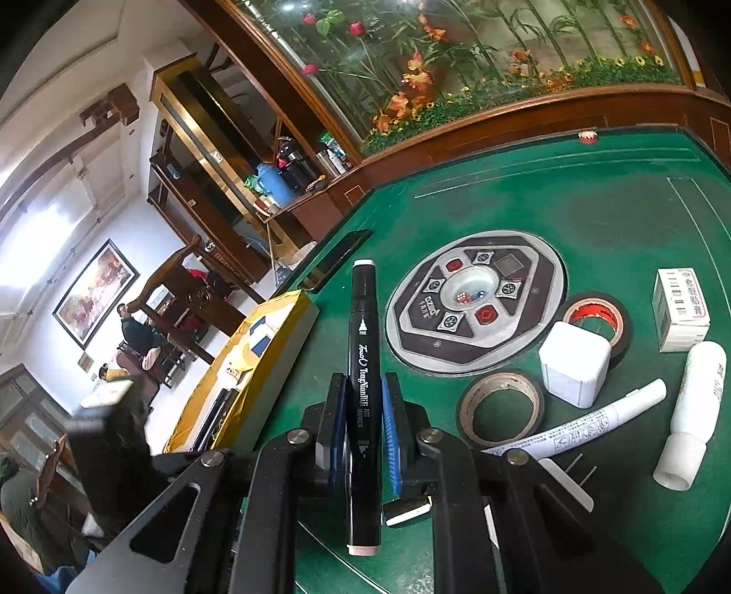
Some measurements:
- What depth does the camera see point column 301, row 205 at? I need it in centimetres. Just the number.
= 169.4
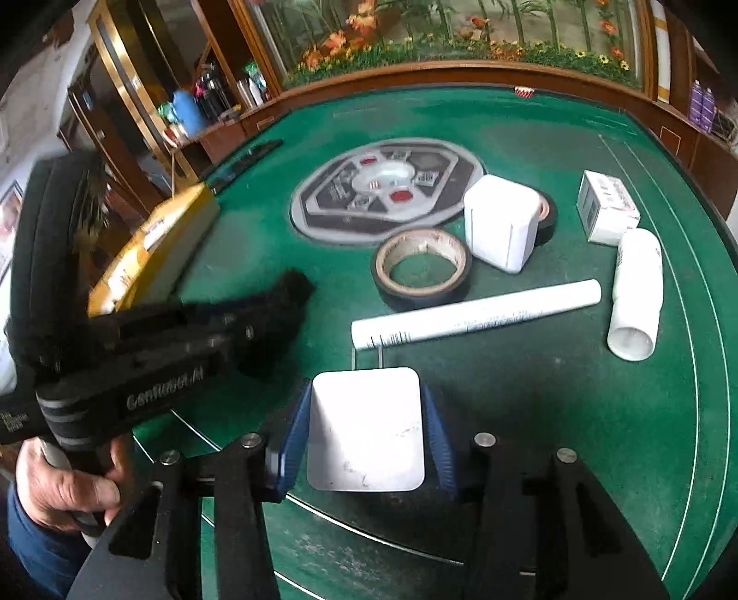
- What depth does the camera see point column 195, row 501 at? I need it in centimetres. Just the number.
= 5.7
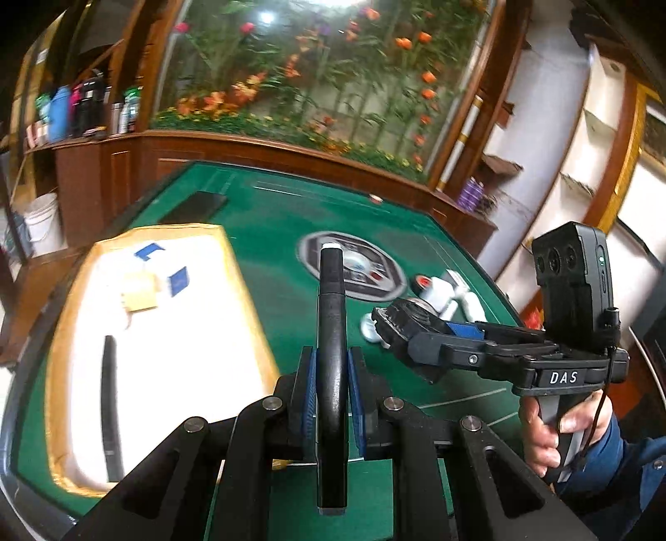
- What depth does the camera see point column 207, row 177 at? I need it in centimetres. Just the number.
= 54.0
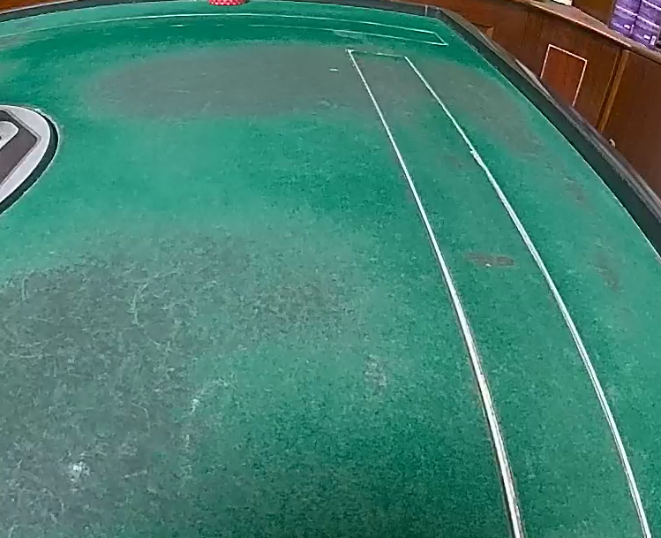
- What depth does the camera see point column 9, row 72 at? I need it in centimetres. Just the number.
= 34.3
